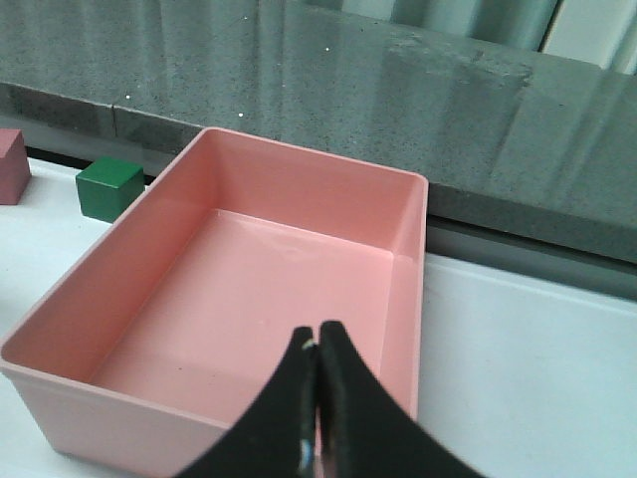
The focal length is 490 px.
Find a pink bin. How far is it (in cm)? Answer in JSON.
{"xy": [260, 238], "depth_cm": 53.2}
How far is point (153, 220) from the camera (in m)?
0.42
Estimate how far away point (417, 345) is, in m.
0.33
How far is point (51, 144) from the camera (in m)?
0.58
